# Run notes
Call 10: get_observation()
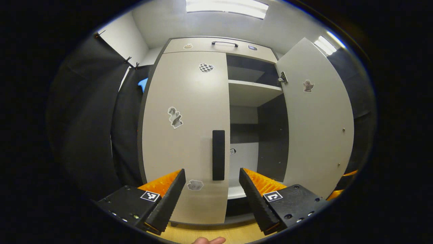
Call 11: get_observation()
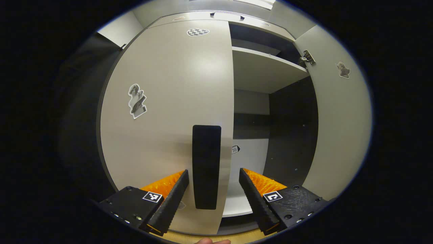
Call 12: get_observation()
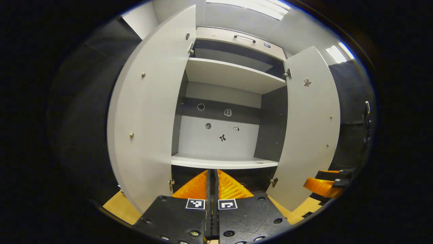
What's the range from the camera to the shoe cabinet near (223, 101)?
60.8 cm
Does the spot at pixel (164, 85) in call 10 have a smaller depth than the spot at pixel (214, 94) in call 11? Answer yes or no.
no
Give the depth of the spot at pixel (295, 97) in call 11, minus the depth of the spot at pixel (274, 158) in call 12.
-17.5 cm
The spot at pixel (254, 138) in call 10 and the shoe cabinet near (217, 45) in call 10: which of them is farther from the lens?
the spot at pixel (254, 138) in call 10
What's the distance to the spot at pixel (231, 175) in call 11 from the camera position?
44.1 cm
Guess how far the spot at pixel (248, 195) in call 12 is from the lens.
7.8 cm
